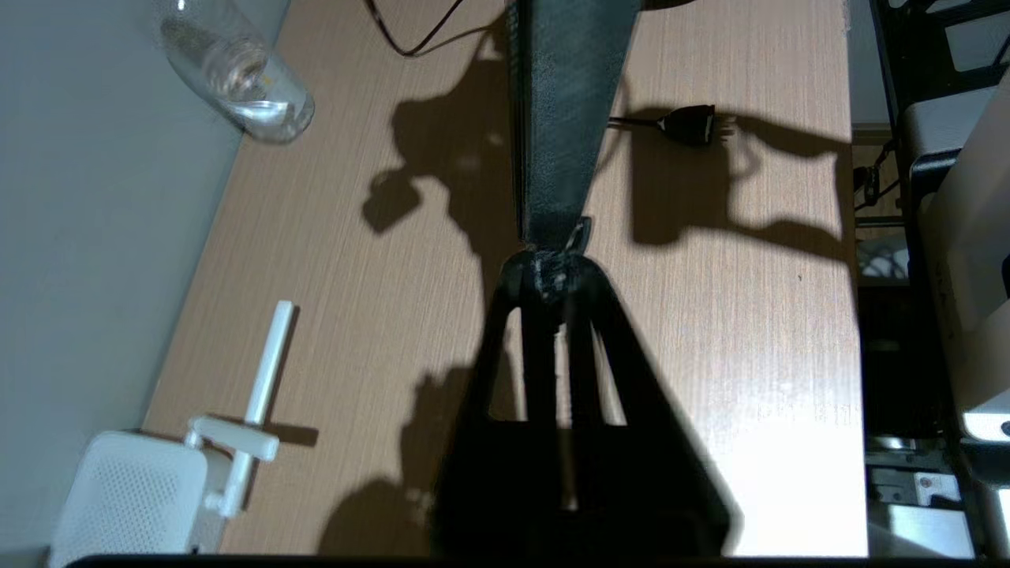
Does the dark plug at (694,126) measure less than 1.8 centimetres from side to side?
(A) Yes
(B) No
B
Find the distance between the dark plug at (694,126) and the white router at (126,497).
(A) 44.4 centimetres
(B) 87.4 centimetres
(C) 22.5 centimetres
(D) 11.4 centimetres
A
How far away does the dark plug at (694,126) sit from the point where this was shot?
(A) 35.3 centimetres
(B) 53.3 centimetres
A
